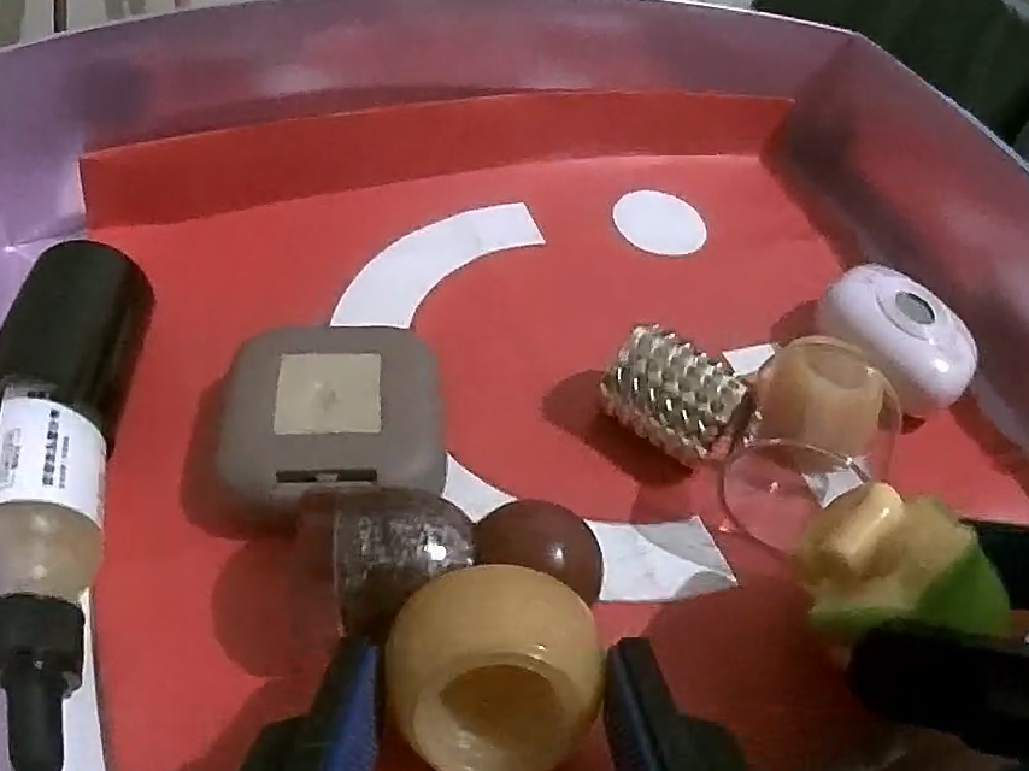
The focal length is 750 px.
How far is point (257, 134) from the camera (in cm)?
19.5
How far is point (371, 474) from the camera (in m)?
0.14
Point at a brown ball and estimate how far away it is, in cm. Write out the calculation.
Location: (541, 547)
Endpoints: (481, 520), (604, 567)
Span in pixels = √((604 - 481)² + (567 - 520)²) = 132 px
Physical span ≈ 2.5 cm
Distance = focal length × physical span / span in pixels = 750 × 2.5 / 132 = 14.2 cm
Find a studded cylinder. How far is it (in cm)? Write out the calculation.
Location: (671, 396)
Endpoints: (614, 357), (741, 433)
Span in pixels = √((741 - 614)² + (433 - 357)²) = 148 px
Physical span ≈ 3.5 cm
Distance = focal length × physical span / span in pixels = 750 × 3.5 / 148 = 17.7 cm
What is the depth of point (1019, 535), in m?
0.13
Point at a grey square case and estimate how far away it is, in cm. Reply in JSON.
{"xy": [328, 427], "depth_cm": 14.8}
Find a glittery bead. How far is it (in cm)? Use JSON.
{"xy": [394, 547], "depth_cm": 12.7}
